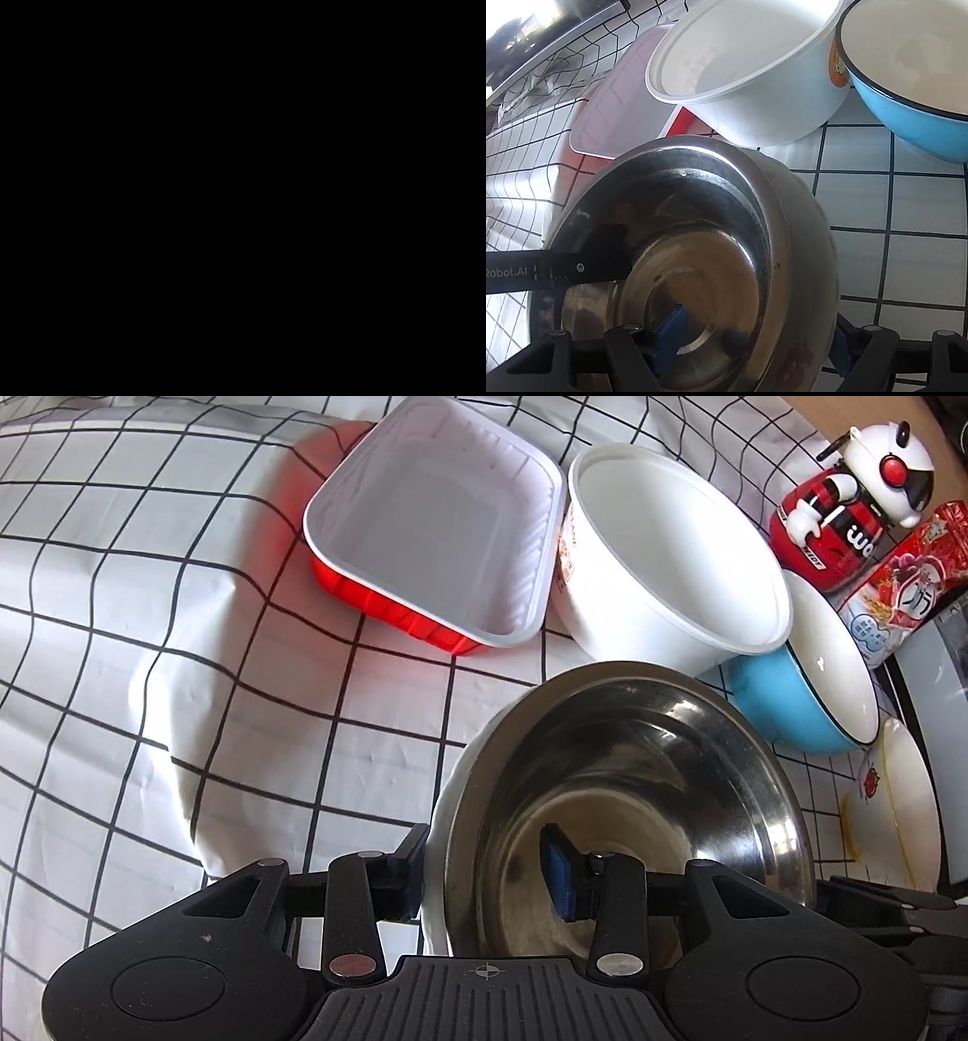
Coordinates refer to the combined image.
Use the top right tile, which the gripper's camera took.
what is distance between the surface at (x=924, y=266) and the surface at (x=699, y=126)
approximately 21.2cm
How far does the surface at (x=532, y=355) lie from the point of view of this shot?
approximately 6.9cm
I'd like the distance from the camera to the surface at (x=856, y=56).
approximately 15.5cm
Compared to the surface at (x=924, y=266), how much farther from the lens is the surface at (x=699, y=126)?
approximately 13.8cm
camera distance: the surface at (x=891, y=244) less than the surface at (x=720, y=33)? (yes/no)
yes
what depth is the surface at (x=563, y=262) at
approximately 14.4cm
